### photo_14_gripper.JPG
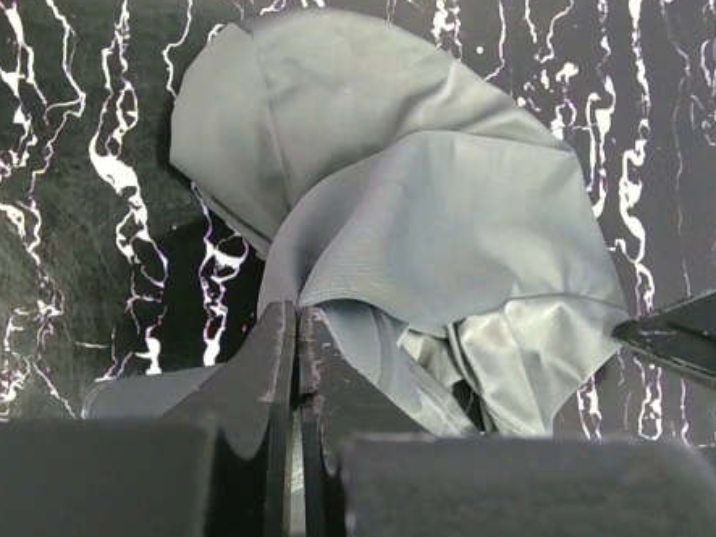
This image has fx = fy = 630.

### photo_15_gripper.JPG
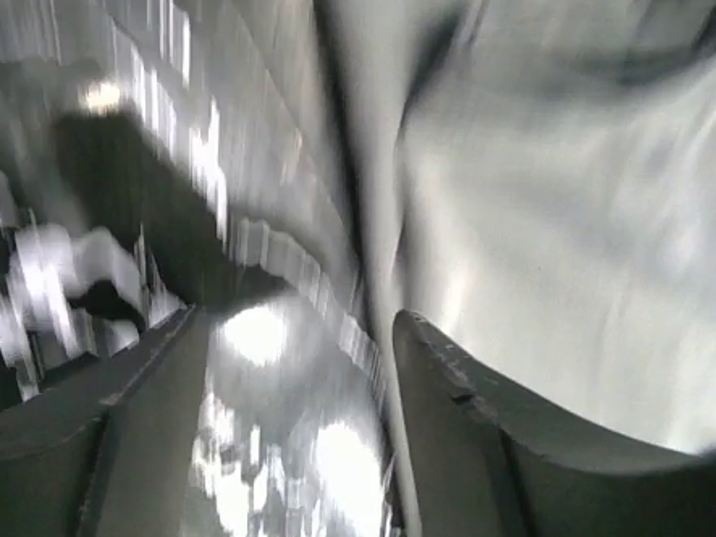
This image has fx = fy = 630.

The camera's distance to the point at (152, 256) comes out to 14 centimetres.
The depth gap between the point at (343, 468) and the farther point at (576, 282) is 3 centimetres.
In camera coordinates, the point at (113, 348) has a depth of 14 centimetres.
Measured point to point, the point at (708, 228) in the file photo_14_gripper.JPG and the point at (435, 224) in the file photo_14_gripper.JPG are 29 centimetres apart.
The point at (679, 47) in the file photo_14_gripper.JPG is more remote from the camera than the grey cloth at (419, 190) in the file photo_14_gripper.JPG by 16 centimetres.
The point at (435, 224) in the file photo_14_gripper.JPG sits 39 centimetres from the camera.
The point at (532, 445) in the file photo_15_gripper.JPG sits 7 centimetres from the camera.
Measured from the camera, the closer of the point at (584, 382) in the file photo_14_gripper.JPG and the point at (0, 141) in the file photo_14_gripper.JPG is the point at (0, 141) in the file photo_14_gripper.JPG.
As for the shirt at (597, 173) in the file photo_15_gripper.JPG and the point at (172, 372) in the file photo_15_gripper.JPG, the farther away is the shirt at (597, 173) in the file photo_15_gripper.JPG.
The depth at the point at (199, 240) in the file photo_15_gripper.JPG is 15 centimetres.
